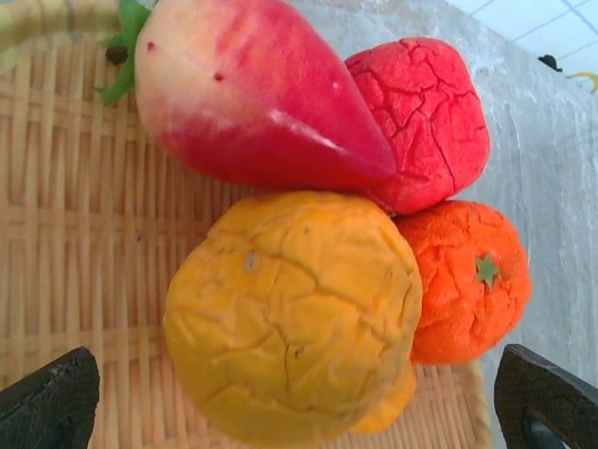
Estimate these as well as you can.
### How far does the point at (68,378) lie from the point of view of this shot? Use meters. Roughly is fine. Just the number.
0.08

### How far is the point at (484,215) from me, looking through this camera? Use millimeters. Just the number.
147

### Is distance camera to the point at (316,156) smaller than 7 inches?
yes

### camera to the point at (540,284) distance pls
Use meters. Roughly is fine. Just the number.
0.29

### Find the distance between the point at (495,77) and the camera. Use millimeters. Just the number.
330

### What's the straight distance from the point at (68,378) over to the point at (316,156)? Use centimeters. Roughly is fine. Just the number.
7

